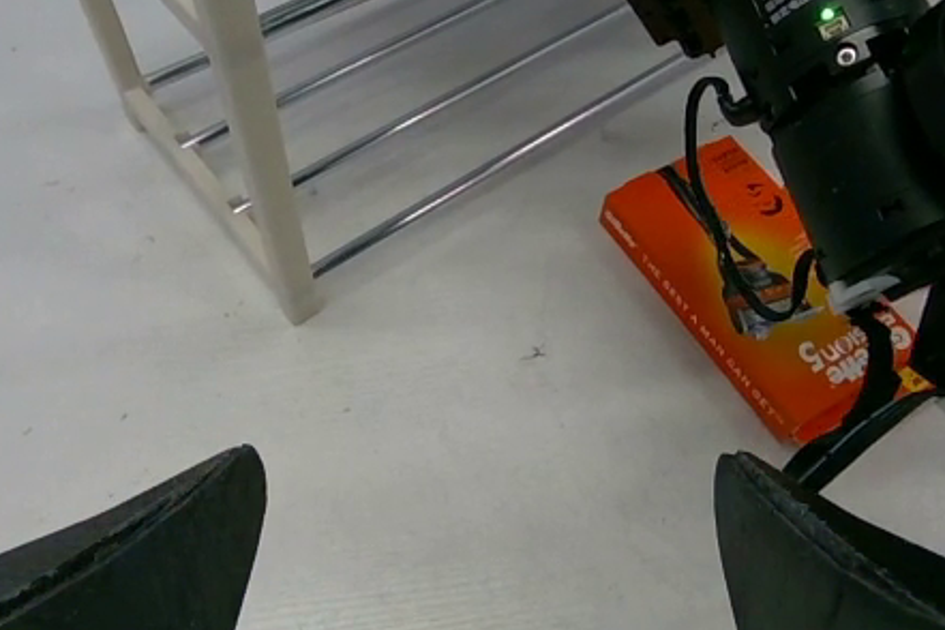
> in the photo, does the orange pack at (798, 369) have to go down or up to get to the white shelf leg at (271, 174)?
up
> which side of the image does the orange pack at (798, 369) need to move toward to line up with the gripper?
left
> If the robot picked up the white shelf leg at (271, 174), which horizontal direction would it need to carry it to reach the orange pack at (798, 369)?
right
